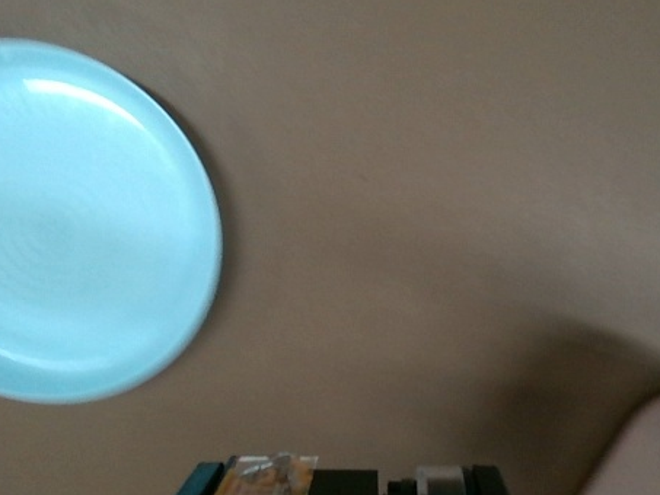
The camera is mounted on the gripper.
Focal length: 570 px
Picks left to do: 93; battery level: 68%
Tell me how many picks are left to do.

There are 93 picks left to do.

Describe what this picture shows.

A light blue round plate sits partly in view on a plain brown surface, with dark gripper parts and a clear packet with orange-brown contents at the bottom edge and a shadow near a pale shape at the lower right.

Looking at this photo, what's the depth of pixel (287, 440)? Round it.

35 cm

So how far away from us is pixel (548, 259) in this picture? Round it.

33 cm

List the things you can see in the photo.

A light blue plate, a brown surface, a clear plastic packet with something orange-brown in it, dark gripper parts and a pale pinkish shape in the corner.

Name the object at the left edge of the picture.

A light blue plate

